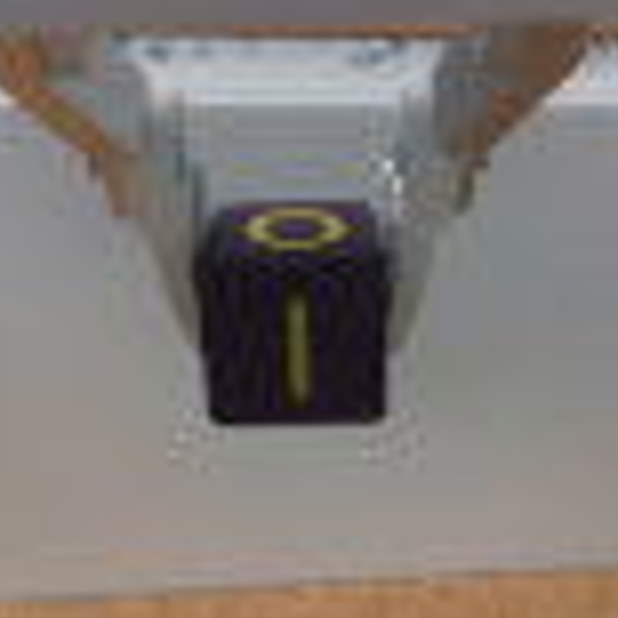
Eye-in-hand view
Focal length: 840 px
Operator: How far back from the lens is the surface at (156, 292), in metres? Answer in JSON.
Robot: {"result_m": 0.334}
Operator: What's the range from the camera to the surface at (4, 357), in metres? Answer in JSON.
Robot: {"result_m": 0.343}
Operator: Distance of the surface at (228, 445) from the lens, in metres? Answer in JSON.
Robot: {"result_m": 0.370}
